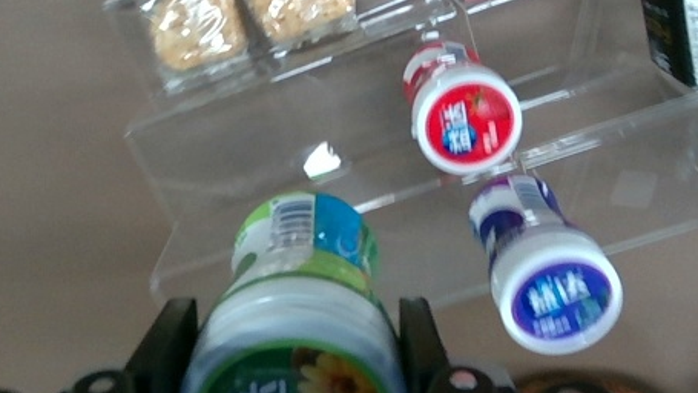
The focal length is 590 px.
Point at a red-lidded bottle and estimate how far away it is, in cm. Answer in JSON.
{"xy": [460, 106], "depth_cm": 30.0}
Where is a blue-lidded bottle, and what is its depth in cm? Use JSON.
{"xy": [545, 263], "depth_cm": 25.8}
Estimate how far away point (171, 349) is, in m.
0.125
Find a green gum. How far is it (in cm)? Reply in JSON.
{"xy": [290, 372], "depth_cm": 13.2}
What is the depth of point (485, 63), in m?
0.469
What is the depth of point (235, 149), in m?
0.490
